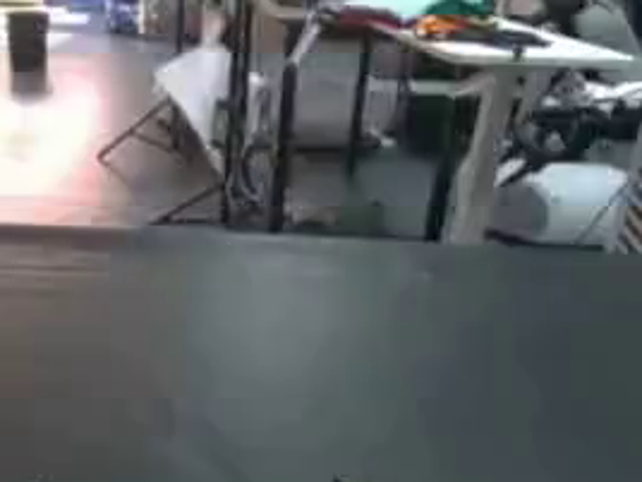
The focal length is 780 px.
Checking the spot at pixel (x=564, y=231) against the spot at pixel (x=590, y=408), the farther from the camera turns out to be the spot at pixel (x=564, y=231).
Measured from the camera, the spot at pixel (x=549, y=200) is 2.90 m away.
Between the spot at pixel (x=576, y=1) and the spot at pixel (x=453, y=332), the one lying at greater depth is the spot at pixel (x=576, y=1).
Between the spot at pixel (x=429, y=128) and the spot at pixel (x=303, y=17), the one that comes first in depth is the spot at pixel (x=303, y=17).
